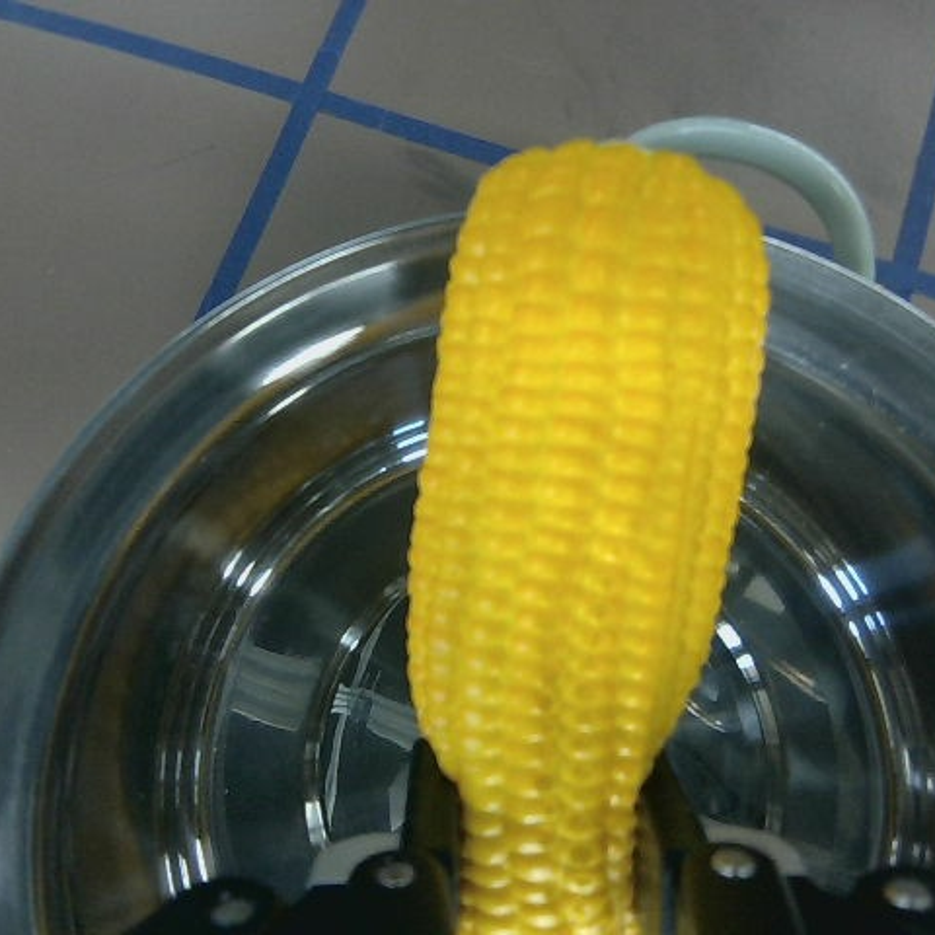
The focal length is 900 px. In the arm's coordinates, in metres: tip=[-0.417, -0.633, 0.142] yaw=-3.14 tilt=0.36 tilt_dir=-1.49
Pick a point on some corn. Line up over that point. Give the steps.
Corn: pixel (604, 316)
Where the gripper would land: (534, 794)
Offset right in the picture: about 0.009 m
Offset up in the picture: about 0.069 m
Picture right, in the arm's axes = (cos(yaw), sin(yaw)) = (cos(-3.14), sin(-3.14)) = (-1.000, -0.002)
Picture up, in the arm's axes = (-sin(yaw), cos(yaw)) = (0.002, -1.000)
Move = offset right * picture right + offset up * picture up = 0.009 * (-1.000, -0.002) + 0.069 * (0.002, -1.000) = (-0.009, -0.069) m
New position = tip + move = (-0.417, -0.633) + (-0.009, -0.069) = (-0.426, -0.702) m
Distance to move = sqrt((-0.009)^2 + (-0.069)^2) = 0.070 m
Lined up before the move (within 0.02 m)? 0.070 >= 0.02, so no
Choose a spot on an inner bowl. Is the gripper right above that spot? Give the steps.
Inner bowl: pixel (176, 710)
Where the gripper would land: (534, 794)
Offset right in the picture: about -0.088 m
Offset up in the picture: about 0.015 m
Picture right, in the arm's axes = (cos(yaw), sin(yaw)) = (cos(-3.14), sin(-3.14)) = (-1.000, -0.002)
Picture up, in the arm's axes = (-sin(yaw), cos(yaw)) = (0.002, -1.000)
Move = offset right * picture right + offset up * picture up = -0.088 * (-1.000, -0.002) + 0.015 * (0.002, -1.000) = (0.088, -0.015) m
New position = tip + move = (-0.417, -0.633) + (0.088, -0.015) = (-0.329, -0.648) m
Distance to move = sqrt(0.088^2 + (-0.015)^2) = 0.089 m
Lined up (within 0.02 m)? 0.089 >= 0.02, so no
